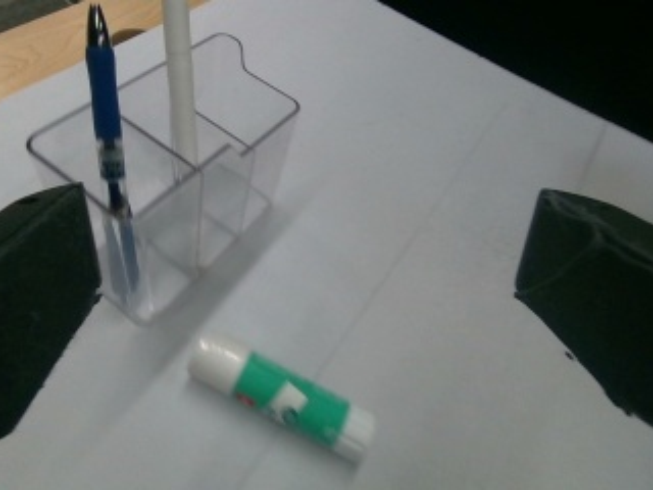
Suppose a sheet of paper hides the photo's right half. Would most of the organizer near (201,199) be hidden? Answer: no
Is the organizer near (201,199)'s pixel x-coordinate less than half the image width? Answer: yes
